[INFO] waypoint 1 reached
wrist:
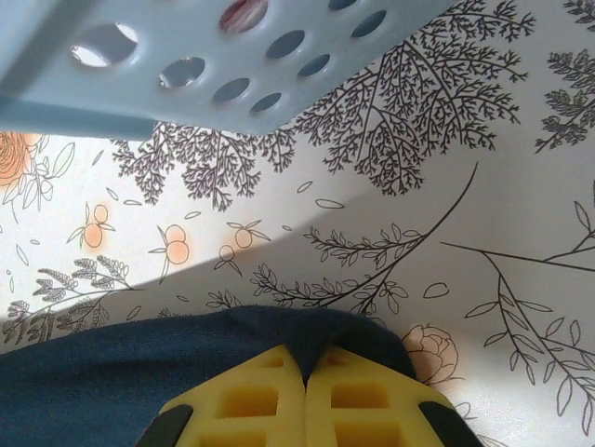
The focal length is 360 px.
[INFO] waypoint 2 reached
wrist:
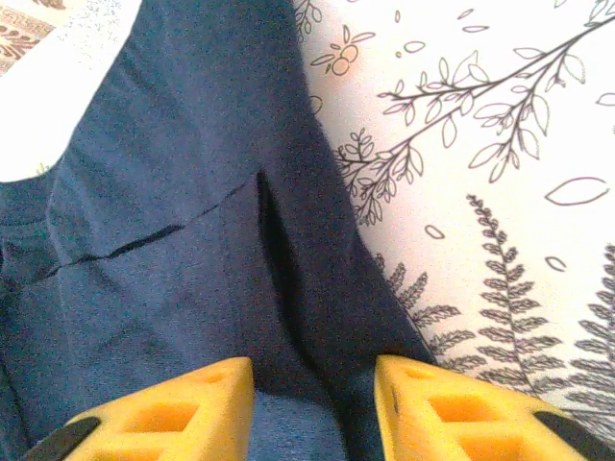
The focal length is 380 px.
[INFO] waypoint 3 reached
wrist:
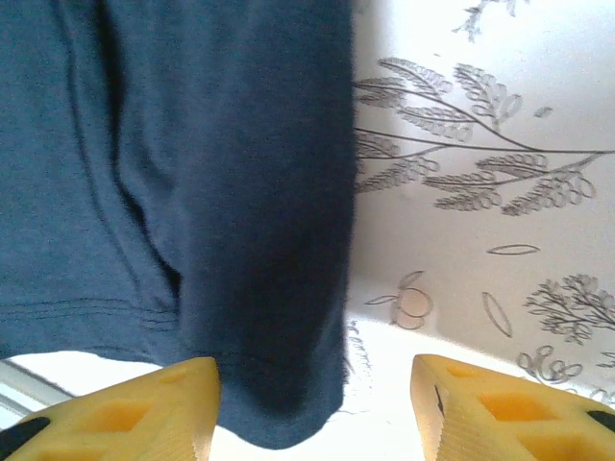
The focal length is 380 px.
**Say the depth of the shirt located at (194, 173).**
100mm

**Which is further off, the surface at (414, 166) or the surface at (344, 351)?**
the surface at (344, 351)

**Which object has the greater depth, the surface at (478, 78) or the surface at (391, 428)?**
the surface at (391, 428)

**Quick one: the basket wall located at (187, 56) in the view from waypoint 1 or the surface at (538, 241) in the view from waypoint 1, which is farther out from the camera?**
the surface at (538, 241) in the view from waypoint 1

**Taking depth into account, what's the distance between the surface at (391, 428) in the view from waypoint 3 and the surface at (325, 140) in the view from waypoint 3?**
93mm

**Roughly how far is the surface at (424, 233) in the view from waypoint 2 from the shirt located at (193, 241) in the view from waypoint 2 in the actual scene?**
72mm

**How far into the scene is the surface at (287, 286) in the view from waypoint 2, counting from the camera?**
103mm

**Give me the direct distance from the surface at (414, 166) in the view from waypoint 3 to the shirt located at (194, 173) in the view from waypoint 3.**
58mm

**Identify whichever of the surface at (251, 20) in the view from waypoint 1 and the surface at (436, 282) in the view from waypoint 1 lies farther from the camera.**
the surface at (436, 282) in the view from waypoint 1

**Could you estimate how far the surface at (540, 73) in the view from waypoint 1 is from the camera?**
85mm

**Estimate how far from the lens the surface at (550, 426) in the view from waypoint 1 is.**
91mm

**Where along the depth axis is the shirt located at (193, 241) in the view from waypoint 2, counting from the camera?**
120mm

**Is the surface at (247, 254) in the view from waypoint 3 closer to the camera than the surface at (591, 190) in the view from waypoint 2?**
no

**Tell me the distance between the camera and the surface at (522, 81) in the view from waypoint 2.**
80mm

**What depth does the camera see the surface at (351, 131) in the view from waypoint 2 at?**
101mm

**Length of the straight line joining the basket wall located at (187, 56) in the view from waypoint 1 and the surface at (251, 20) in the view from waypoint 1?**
12mm

